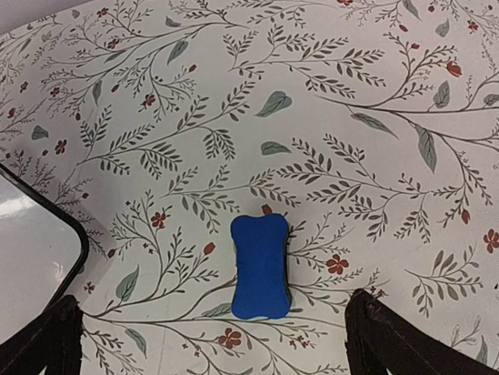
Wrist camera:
Query: how far is the blue eraser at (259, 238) in front of gripper along the direction its pointing
(in centimeters)
Result: 9.0
Query: Would you say the blue eraser is left or right of the gripper?
Result: right
